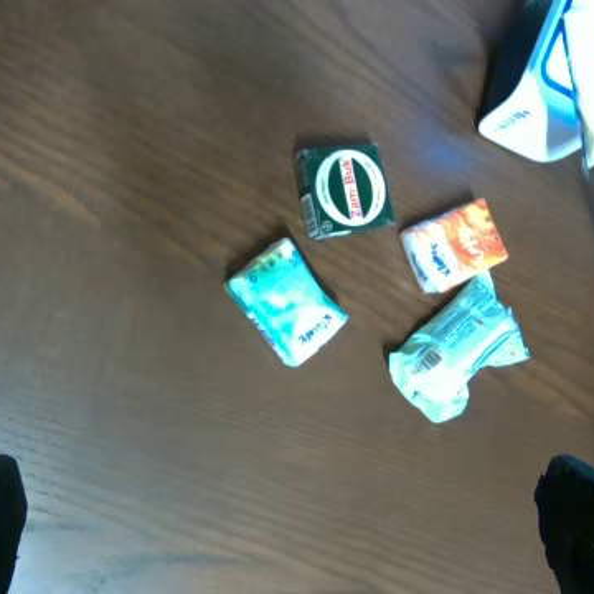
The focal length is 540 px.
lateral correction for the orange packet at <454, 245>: right
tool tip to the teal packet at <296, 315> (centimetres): 26.6
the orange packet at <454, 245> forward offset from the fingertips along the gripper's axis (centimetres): 31.7
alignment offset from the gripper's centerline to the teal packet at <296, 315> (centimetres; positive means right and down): (1.4, 9.7)
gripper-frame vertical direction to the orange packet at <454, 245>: down
